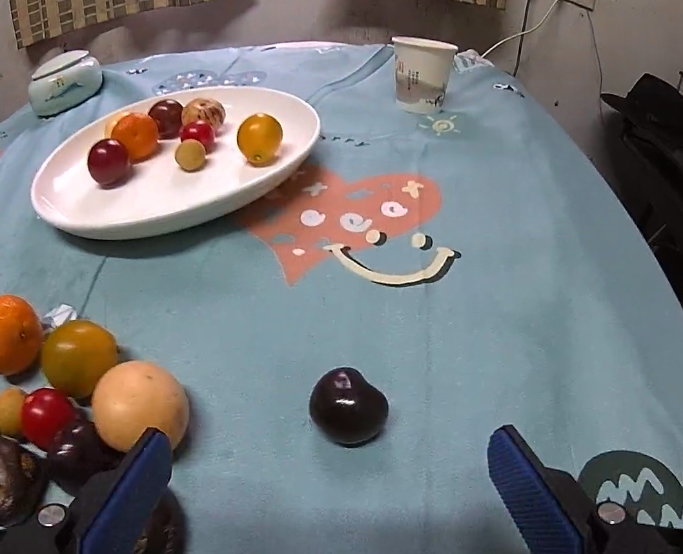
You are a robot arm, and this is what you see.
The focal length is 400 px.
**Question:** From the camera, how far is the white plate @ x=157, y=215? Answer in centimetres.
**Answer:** Depth: 21.7 centimetres.

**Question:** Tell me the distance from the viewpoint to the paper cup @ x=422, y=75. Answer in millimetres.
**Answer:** Around 383 millimetres.

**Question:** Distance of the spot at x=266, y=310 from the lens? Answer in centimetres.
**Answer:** It's about 20.9 centimetres away.

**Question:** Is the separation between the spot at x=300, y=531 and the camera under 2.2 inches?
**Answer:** no

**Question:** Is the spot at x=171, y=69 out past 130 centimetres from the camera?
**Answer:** no

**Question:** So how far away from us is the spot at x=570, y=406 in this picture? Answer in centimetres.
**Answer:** 16.8 centimetres, roughly.

